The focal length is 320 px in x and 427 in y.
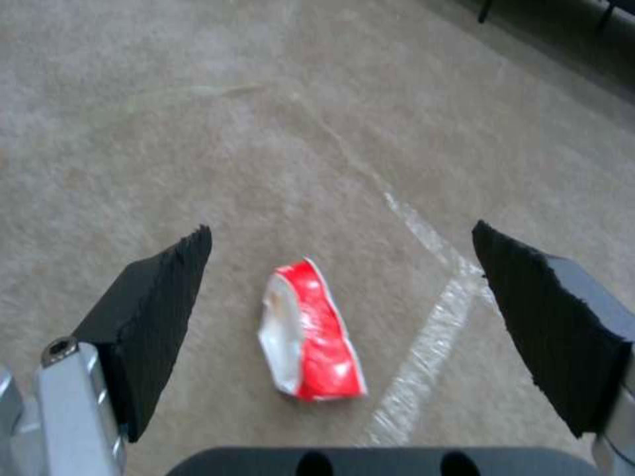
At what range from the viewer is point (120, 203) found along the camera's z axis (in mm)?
470

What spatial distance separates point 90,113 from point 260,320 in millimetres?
429

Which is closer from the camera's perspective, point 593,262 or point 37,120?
point 37,120

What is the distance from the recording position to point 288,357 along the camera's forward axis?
14.32 inches

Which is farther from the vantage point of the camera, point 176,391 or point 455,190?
point 455,190

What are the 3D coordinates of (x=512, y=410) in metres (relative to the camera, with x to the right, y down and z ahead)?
(0.255, 0.169, 0.421)

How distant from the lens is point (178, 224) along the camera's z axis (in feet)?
1.55

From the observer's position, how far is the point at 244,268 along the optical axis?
1.491 ft

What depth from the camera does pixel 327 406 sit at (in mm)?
377

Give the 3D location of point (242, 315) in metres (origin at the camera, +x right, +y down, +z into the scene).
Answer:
(-0.099, 0.073, 0.417)

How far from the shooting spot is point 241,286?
43.8cm

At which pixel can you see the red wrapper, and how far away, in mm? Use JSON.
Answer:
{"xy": [311, 334], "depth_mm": 357}

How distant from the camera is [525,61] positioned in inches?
44.98

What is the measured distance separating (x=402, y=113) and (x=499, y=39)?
735 mm

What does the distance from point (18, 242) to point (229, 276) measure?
10.44 inches

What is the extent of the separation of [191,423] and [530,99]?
3.628ft

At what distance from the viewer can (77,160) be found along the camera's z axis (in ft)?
1.63

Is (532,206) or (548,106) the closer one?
(532,206)
